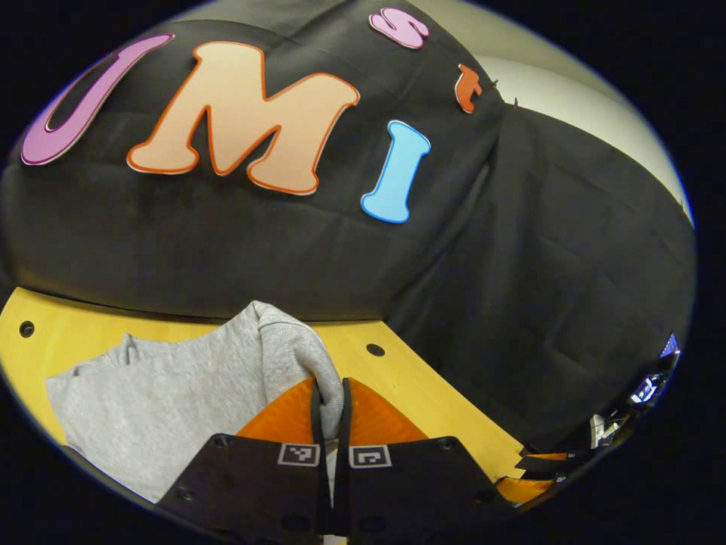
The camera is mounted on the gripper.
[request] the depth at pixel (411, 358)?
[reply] 23.8 in
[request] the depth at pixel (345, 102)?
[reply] 12.3 in
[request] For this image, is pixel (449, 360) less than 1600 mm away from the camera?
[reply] Yes
